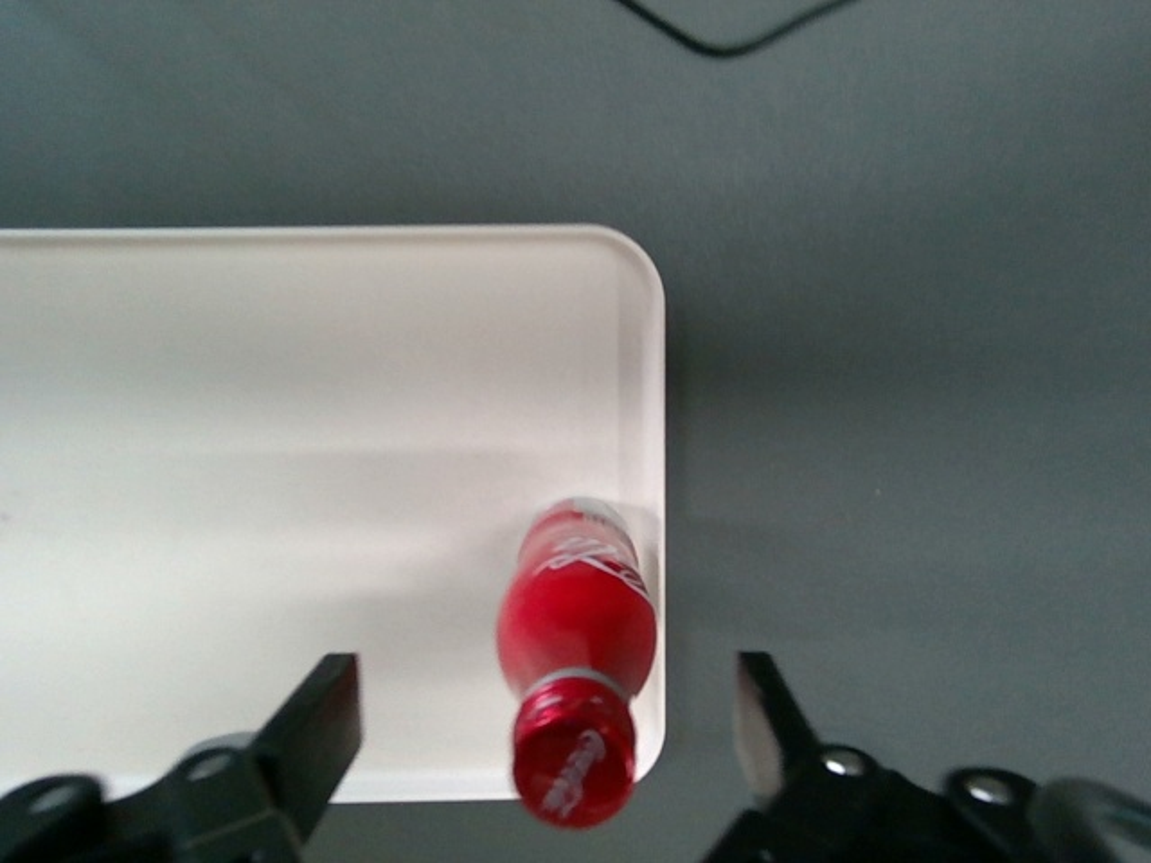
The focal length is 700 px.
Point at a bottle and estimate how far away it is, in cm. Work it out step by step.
Position in the image: (578, 615)
Opposite edges: (500, 662), (651, 662)
Size in pixels = 651 - 500 = 151 px
Physical size ≈ 4.5 cm
Distance from the camera = focal length × physical size / size in pixels = 700 × 4.5 / 151 = 20.9 cm
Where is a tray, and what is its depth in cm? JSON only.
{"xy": [285, 444], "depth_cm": 31.8}
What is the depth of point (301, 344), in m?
0.314
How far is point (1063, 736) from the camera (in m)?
0.341
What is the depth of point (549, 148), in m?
0.311
